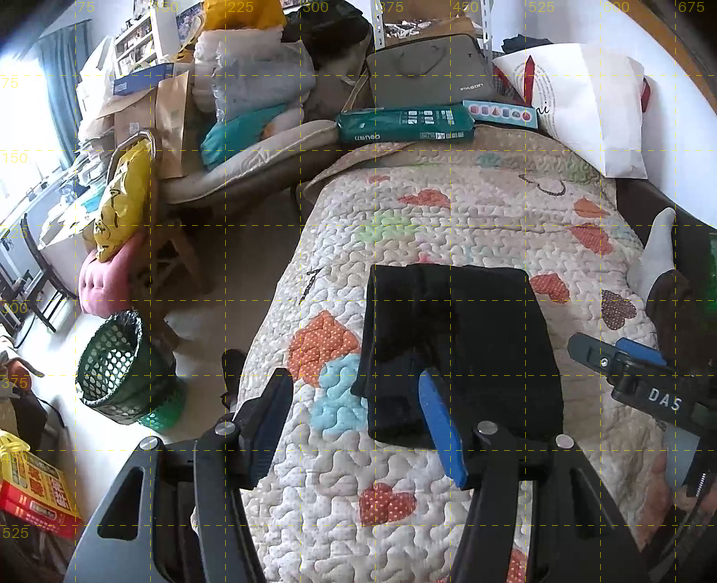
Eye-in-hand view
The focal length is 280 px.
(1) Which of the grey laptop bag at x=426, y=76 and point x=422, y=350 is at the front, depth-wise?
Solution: point x=422, y=350
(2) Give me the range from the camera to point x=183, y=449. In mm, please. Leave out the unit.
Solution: 66
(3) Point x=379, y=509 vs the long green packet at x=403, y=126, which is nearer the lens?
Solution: point x=379, y=509
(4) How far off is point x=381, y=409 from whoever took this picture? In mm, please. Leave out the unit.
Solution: 221
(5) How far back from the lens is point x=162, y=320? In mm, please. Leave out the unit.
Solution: 696
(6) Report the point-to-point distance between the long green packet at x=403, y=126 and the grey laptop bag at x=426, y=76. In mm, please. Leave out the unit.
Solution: 306
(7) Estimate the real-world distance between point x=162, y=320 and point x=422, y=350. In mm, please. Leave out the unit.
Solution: 798
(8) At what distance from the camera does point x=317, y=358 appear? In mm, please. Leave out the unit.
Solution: 291
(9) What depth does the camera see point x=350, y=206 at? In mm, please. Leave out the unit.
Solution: 473
